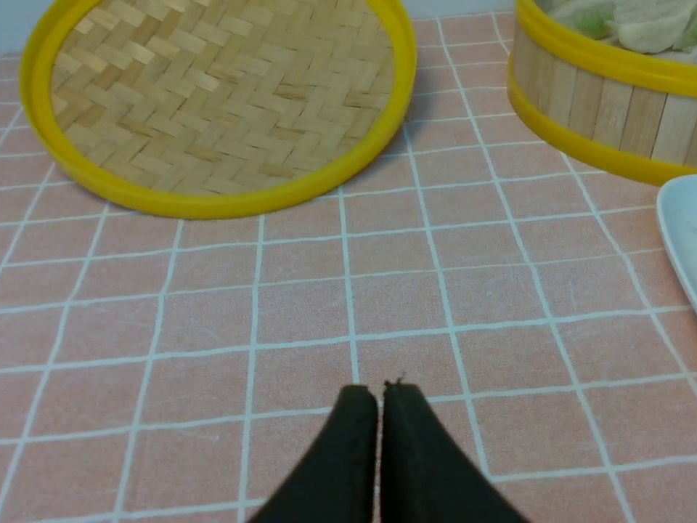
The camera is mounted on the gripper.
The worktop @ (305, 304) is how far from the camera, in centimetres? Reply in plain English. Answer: Seen from the camera, the worktop @ (305, 304) lies at a depth of 33.0 cm.
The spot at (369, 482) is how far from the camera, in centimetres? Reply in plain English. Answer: The range from the camera to the spot at (369, 482) is 8.8 cm.
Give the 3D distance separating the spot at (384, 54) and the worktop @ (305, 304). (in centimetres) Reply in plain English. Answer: The direct distance between the spot at (384, 54) and the worktop @ (305, 304) works out to 21.2 cm.
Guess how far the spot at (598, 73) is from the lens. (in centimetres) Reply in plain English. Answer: From the viewpoint of this photo, the spot at (598, 73) is 37.0 cm away.
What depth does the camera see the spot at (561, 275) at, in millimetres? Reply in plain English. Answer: The camera is separated from the spot at (561, 275) by 334 mm.
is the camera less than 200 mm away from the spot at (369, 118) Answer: no
